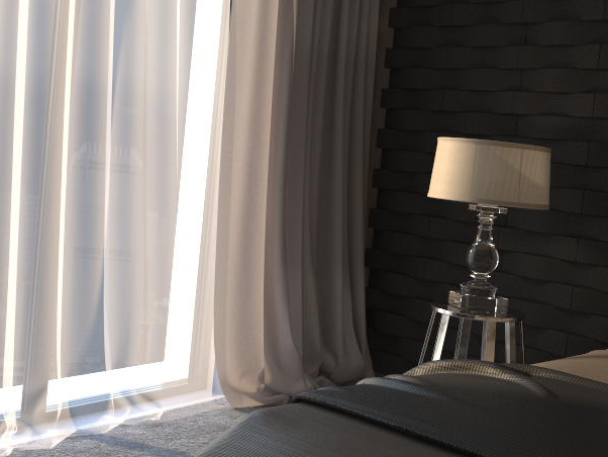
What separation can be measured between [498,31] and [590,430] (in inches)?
100

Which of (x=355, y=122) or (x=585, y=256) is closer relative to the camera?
(x=585, y=256)

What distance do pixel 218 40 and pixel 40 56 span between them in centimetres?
85

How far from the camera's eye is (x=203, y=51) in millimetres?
3624

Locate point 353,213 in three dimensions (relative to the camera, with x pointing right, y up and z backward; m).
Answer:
(0.25, 0.07, -4.38)

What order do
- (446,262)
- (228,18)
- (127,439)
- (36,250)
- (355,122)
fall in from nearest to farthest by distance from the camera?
(36,250)
(127,439)
(228,18)
(446,262)
(355,122)

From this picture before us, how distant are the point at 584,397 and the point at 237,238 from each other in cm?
218

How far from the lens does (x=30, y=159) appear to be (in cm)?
313

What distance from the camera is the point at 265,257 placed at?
4014 millimetres

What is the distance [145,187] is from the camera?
3.52m

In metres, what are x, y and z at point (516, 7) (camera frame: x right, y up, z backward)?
(0.93, 0.97, -3.81)

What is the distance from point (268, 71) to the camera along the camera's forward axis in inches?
152

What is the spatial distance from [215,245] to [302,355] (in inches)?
28.9

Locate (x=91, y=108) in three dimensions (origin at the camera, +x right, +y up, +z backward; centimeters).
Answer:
(-75, 43, -325)

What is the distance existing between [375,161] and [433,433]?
2943mm

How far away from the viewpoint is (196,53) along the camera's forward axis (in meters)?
3.62

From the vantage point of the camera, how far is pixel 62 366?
3.37 metres

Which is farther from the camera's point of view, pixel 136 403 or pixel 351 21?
pixel 351 21

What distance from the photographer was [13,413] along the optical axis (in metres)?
3.13

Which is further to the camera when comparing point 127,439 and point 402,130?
point 402,130

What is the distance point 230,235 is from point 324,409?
202cm

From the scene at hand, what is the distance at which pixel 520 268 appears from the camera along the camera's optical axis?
377 cm

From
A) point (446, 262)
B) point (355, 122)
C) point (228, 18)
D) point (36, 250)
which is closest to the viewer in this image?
point (36, 250)
